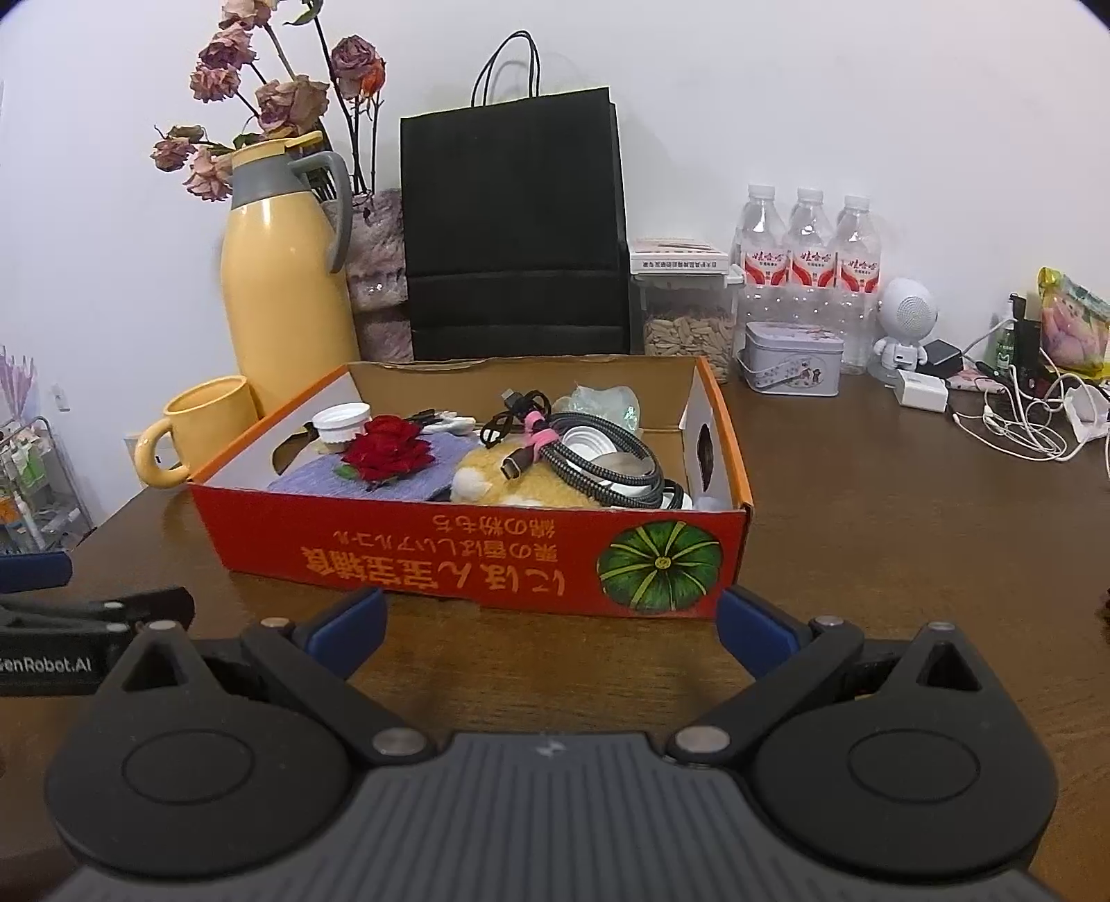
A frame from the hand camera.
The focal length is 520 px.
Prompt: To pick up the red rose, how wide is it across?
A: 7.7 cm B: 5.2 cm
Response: B: 5.2 cm

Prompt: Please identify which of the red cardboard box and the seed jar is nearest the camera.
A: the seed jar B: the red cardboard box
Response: B: the red cardboard box

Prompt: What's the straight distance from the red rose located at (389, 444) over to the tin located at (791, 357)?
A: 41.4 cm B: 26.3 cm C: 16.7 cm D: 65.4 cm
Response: A: 41.4 cm

